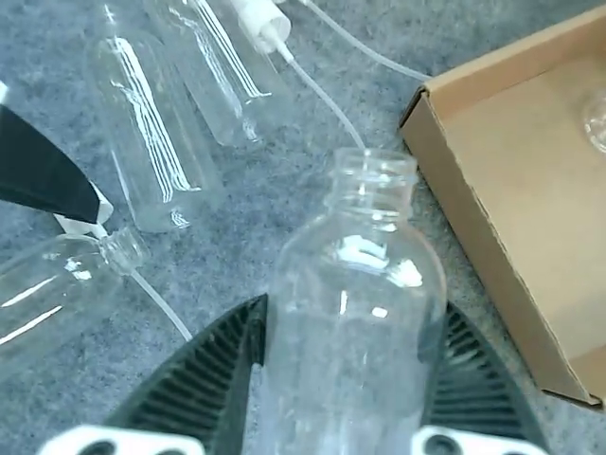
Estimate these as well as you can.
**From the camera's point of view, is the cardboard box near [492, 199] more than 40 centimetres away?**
No.

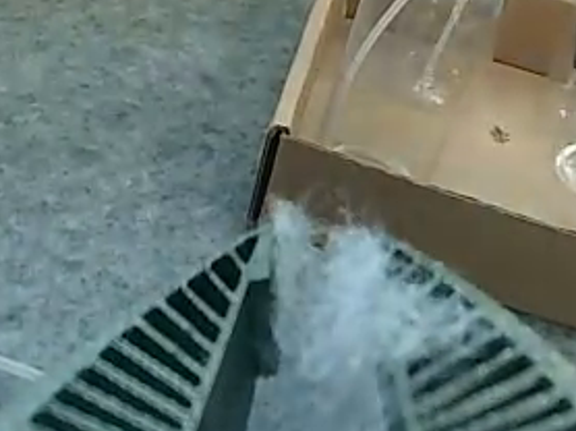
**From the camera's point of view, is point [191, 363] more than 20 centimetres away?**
No.

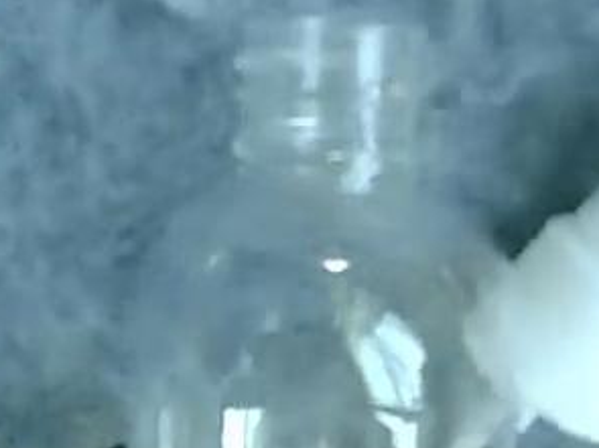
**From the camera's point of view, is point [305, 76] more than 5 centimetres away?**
Yes.

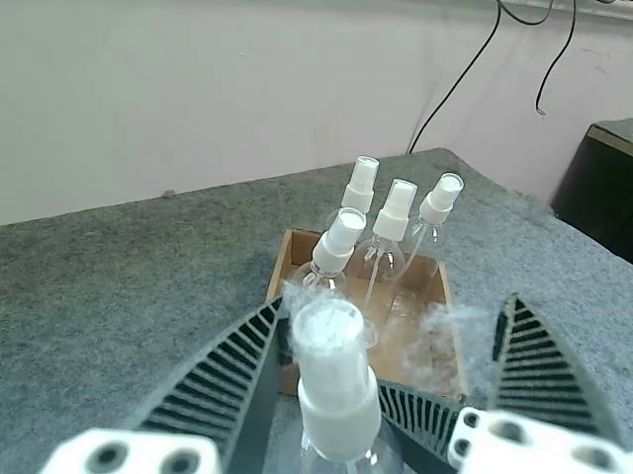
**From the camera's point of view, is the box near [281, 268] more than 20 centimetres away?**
Yes.

